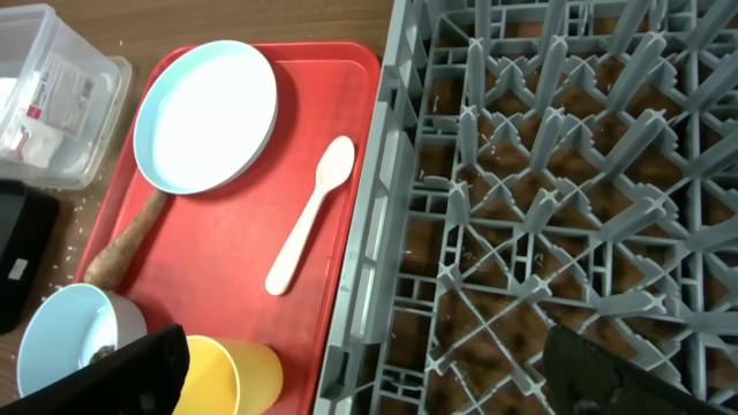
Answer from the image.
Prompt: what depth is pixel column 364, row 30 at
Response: I'd estimate 40 centimetres.

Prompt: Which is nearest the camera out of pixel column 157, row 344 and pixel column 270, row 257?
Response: Pixel column 157, row 344 is nearer.

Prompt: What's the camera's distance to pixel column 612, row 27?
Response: Maybe 31 centimetres.

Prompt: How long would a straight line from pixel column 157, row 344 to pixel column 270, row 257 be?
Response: 28 centimetres

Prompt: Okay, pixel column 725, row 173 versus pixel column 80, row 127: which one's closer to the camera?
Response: Pixel column 725, row 173 is closest.

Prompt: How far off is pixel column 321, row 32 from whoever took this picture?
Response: That's 42 centimetres.

